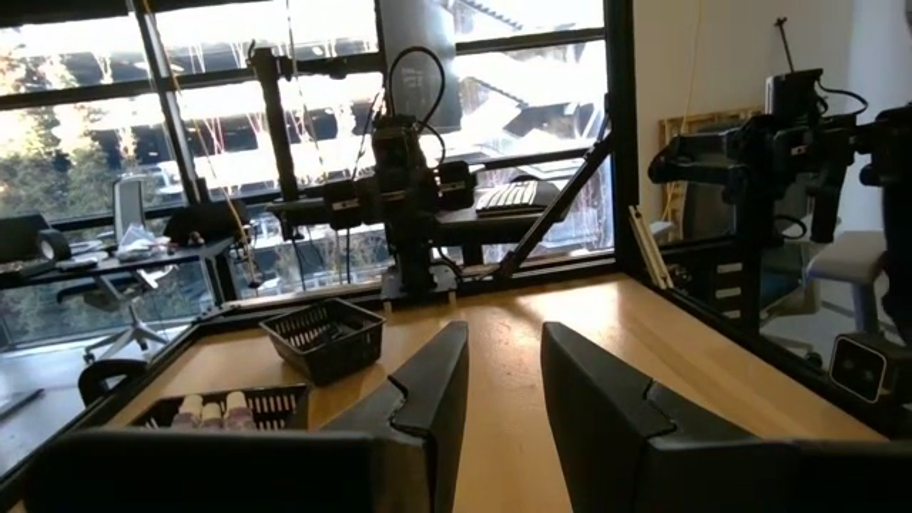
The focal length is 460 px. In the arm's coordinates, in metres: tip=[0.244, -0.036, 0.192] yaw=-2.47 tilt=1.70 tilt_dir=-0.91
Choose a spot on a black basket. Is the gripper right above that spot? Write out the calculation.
Black basket: pixel (328, 346)
Going straight down, the gripper lands: below the picture
Gap right in the picture: about -0.176 m
Gap up in the picture: about 0.379 m
Picture right, in the arm's axes = (cos(yaw), sin(yaw)) = (cos(-2.47), sin(-2.47)) = (-0.783, -0.622)
Picture up, in the arm's axes = (-sin(yaw), cos(yaw)) = (0.622, -0.783)
Move = gap right * picture right + gap up * picture up = -0.176 * (-0.783, -0.622) + 0.379 * (0.622, -0.783) = (0.374, -0.187) m
Target = tip + move = (0.244, -0.036) + (0.374, -0.187) = (0.618, -0.223) m
Distance to move = sqrt(0.374^2 + (-0.187)^2) = 0.418 m
Lined up (within 0.02 m)? 0.418 >= 0.02, so no
